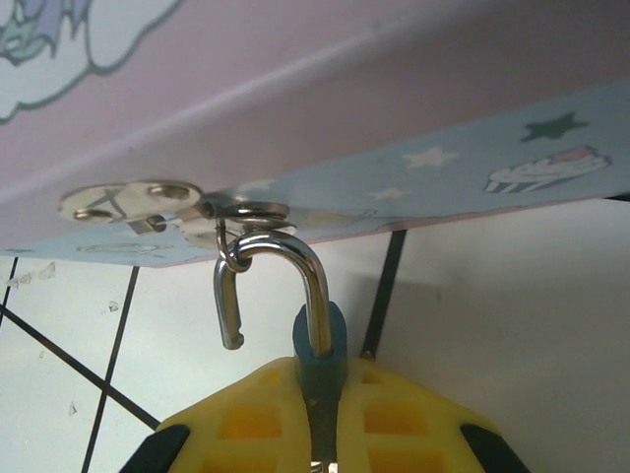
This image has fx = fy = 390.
<question>After mirroring the image left-to-right, which would appear higher, the silver shackle at x=285, y=251 or the padlock at x=320, y=344?</question>
<answer>The silver shackle</answer>
<question>Suppose the image is mirrored top-to-bottom; is the padlock at x=320, y=344 then positioned higher in it than the silver shackle at x=285, y=251?</question>
<answer>Yes</answer>
